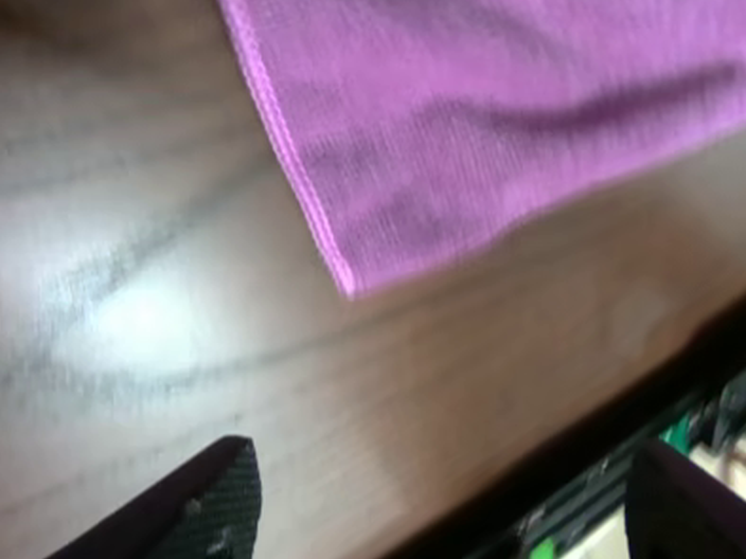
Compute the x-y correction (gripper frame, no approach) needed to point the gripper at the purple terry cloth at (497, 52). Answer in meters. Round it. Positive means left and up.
(-0.02, 0.04)
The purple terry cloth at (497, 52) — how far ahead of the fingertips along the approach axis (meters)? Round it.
0.12
